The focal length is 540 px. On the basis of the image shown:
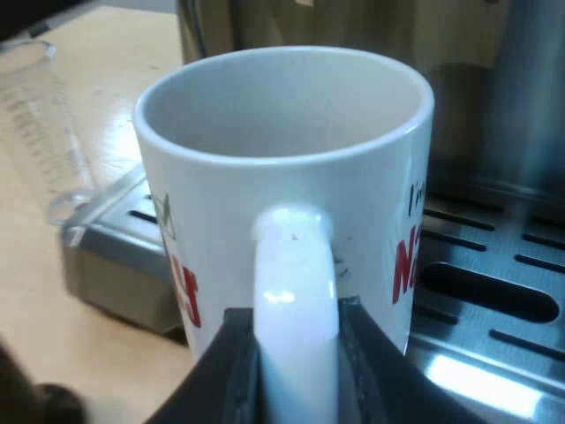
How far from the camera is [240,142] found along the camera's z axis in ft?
0.620

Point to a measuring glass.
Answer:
(44, 114)

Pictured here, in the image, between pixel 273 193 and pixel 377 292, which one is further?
pixel 377 292

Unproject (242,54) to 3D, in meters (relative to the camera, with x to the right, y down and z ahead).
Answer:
(-0.016, -0.054, 0.175)

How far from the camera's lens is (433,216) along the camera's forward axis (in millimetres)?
268

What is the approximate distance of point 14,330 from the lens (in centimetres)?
30.4

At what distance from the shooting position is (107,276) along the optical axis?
0.279 metres

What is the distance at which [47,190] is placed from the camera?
14.21 inches

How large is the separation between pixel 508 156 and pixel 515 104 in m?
0.028

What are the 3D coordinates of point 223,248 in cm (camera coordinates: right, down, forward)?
(-1.7, 0.7, 13.5)

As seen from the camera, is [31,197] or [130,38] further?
[130,38]

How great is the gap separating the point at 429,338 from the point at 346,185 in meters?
0.110

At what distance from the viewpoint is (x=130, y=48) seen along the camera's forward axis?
2.054 feet

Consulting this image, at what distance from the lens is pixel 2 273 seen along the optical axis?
1.123ft

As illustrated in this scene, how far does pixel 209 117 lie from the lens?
0.178 m

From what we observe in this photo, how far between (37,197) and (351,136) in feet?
0.854

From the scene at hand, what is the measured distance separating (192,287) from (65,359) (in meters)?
0.173

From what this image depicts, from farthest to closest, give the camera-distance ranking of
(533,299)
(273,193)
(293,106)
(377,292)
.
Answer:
1. (533,299)
2. (293,106)
3. (377,292)
4. (273,193)
